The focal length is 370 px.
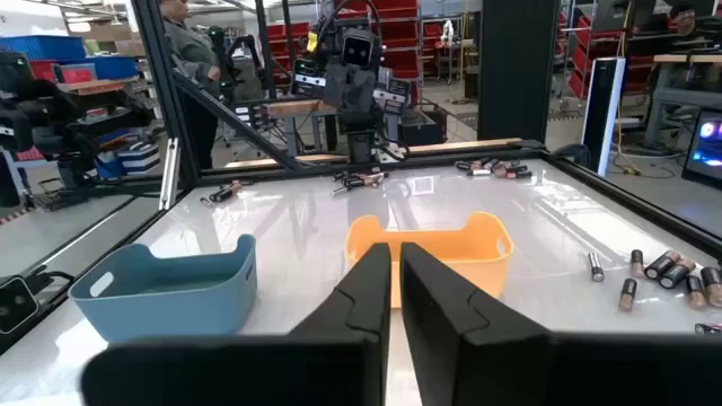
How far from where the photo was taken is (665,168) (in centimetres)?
291.6

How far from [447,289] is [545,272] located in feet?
1.180

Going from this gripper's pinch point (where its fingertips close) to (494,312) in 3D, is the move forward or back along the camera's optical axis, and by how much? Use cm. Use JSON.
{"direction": "back", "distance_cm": 4.5}

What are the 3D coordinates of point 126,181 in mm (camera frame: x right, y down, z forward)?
(-489, -47, 762)

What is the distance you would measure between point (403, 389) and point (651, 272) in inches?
11.01

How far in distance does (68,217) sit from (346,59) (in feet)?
1.959

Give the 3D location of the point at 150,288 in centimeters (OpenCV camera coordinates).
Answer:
(-23.0, 9.4, 40.0)

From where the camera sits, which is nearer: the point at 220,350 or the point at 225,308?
the point at 220,350

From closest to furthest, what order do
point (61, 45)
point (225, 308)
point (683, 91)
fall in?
1. point (225, 308)
2. point (61, 45)
3. point (683, 91)

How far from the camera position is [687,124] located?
3.375 metres

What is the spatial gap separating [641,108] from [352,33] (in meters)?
4.289

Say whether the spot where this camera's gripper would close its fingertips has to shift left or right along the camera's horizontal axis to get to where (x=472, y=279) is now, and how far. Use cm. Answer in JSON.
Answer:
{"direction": "right", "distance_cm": 8.6}

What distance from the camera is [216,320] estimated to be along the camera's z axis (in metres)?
0.323

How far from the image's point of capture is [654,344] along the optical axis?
3.3cm

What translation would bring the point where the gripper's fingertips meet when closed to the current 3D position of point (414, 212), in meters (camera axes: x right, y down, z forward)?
(0.070, -0.005, 0.427)

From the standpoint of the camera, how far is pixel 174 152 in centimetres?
68.4

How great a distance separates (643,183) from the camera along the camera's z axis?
2.696m

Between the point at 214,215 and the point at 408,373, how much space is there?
423mm

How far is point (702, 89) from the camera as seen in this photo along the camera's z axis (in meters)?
2.972

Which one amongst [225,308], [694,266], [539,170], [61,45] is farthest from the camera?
[61,45]

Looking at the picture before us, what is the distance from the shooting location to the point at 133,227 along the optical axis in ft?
1.917

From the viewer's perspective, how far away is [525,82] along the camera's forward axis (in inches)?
90.47

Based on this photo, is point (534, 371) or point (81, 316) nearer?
point (534, 371)

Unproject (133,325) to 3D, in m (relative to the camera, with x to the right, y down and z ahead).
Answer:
(-0.196, 0.106, 0.314)

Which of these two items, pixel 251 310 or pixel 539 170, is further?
pixel 539 170

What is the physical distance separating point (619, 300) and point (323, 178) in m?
0.512

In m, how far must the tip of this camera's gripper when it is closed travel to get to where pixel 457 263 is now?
0.211
